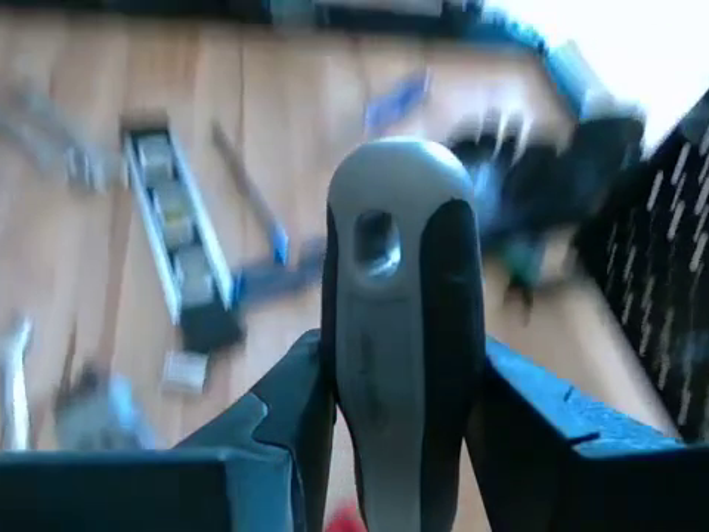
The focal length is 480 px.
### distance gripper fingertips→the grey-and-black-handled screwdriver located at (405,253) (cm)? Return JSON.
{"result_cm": 3.7}

